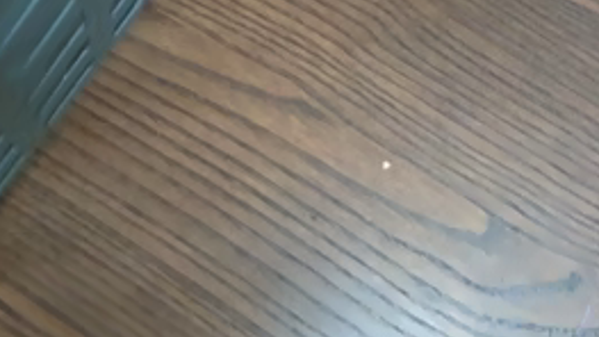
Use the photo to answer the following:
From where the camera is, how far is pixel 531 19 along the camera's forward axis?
31.1 centimetres

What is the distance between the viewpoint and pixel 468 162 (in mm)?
299

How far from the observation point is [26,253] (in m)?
0.27

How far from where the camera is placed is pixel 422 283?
28.9cm

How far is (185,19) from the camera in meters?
0.29

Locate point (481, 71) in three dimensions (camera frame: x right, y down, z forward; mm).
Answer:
(67, -36, 306)

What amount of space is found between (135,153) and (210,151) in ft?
0.10

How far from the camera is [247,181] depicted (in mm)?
287

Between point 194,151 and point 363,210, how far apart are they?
0.223 feet

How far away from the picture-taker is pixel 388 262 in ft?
0.95

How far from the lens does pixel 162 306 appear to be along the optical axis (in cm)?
27.5

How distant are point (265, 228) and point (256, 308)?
0.100ft

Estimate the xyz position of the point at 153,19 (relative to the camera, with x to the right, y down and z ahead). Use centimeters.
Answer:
(-5.8, -5.9, 29.3)

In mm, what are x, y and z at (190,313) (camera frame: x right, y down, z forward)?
(-42, 55, 276)

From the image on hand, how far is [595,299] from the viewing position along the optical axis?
0.30 metres

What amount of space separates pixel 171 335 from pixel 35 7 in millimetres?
144

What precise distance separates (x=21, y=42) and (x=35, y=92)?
4.2 cm

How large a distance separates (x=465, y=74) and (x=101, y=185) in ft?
0.48
